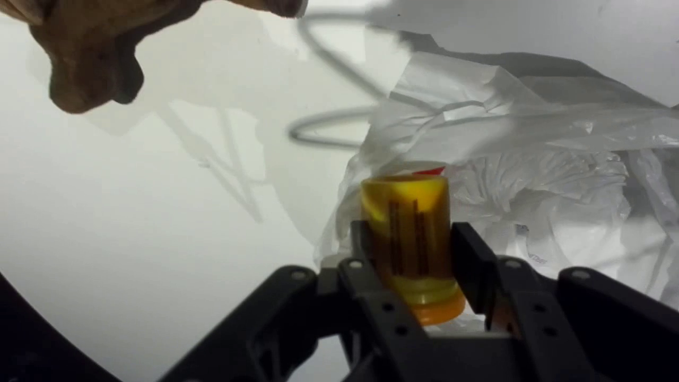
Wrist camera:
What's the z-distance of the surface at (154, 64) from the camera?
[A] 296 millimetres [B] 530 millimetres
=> A
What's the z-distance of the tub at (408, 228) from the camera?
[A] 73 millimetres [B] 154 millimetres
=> B
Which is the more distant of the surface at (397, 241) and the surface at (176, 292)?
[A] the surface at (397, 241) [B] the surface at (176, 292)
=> B
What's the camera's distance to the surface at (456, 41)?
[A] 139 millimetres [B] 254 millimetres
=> B
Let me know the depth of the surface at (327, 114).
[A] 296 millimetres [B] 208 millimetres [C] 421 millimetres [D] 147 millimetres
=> A
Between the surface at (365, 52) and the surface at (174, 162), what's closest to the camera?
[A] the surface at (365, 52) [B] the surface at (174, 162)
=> A
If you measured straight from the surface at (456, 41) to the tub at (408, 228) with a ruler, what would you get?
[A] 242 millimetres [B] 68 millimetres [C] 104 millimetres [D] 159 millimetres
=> D
